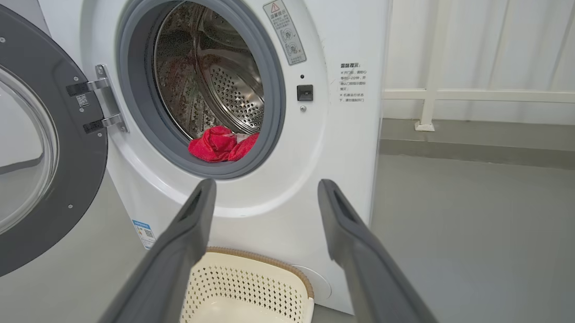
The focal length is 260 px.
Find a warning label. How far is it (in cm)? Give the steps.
Position in the image: (284, 31)
Edge pixels: (271, 1), (300, 63)
Apparent span = √((300 − 271)² + (63 − 1)²) = 68 px
Actual span ≈ 8.2 cm
Depth = focal length × actual span / apparent span = 260 × 8.2 / 68 = 31.4 cm
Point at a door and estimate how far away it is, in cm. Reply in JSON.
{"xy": [80, 181], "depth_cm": 47.4}
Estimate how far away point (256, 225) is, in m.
0.47
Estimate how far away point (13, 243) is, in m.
0.40
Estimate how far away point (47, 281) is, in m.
0.68
